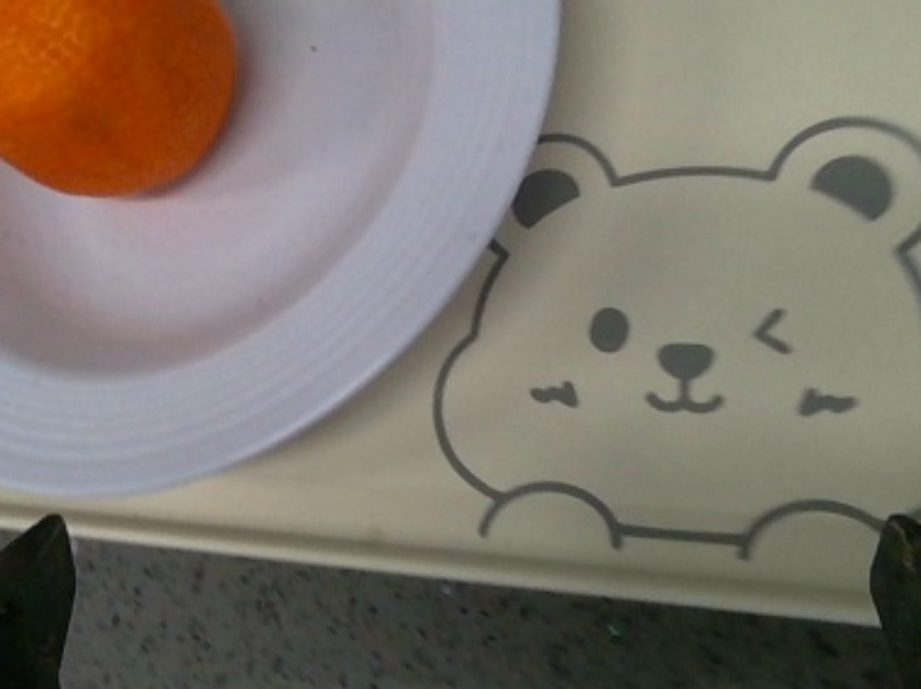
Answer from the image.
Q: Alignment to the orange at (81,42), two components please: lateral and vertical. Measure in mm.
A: 75 mm to the left, 15 mm up
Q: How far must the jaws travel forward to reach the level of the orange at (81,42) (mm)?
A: approximately 149 mm
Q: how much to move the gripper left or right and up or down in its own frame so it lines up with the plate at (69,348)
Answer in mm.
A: 89 mm to the left, 65 mm down
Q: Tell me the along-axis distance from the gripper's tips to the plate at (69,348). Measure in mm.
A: approximately 145 mm
